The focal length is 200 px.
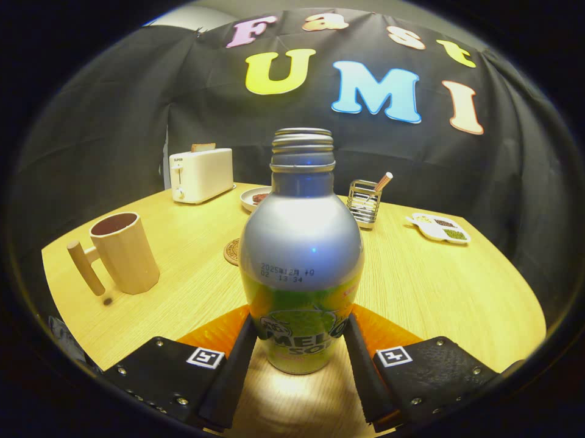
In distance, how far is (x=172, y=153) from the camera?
0.969 metres

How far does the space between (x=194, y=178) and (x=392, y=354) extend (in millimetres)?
572

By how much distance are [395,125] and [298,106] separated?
14.60 inches

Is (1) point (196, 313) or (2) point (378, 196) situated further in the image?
(2) point (378, 196)

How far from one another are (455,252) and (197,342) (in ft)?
1.501

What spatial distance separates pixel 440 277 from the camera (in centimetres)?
24.2

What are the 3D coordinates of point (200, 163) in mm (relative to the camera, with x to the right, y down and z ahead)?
(-262, -181, 505)

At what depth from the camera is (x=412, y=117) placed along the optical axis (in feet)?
1.721

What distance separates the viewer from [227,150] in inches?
24.96

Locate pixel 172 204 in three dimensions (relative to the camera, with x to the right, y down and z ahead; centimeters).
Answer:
(-36.9, -5.4, 53.6)

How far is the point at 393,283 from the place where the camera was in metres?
0.243

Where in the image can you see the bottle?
[301,255]

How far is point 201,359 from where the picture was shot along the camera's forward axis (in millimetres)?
60

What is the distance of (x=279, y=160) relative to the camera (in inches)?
3.28

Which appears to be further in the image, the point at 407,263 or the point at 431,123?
the point at 431,123

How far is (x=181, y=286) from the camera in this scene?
0.746 feet

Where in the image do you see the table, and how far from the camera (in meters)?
[441,286], 0.222 meters

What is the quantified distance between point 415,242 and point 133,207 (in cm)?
79.6

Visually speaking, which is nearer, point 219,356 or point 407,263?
point 219,356
